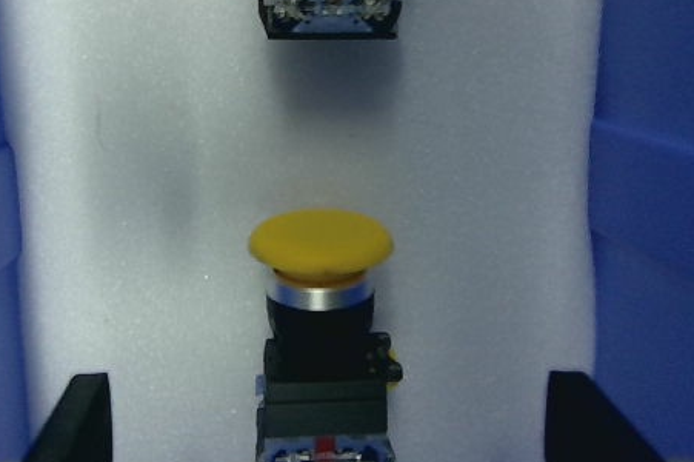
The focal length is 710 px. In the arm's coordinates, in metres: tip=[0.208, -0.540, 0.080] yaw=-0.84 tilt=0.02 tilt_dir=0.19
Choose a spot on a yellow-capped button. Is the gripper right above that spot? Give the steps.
Yellow-capped button: pixel (322, 247)
Where the gripper would land: (326, 340)
Gap right in the picture ≈ -0.001 m
Gap up in the picture ≈ 0.023 m
Picture right, in the arm's axes = (cos(yaw), sin(yaw)) = (cos(-0.84), sin(-0.84)) = (0.667, -0.745)
Picture up, in the arm's axes = (-sin(yaw), cos(yaw)) = (0.745, 0.667)
Move = gap right × picture right + gap up × picture up = -0.001 × (0.667, -0.745) + 0.023 × (0.745, 0.667) = (0.016, 0.016) m
Goal = tip + move = (0.208, -0.540) + (0.016, 0.016) = (0.224, -0.524) m
Distance to move = √(0.016² + 0.016²) = 0.023 m
Lined up (within 0.02 m)? 0.023 ≥ 0.02, so no
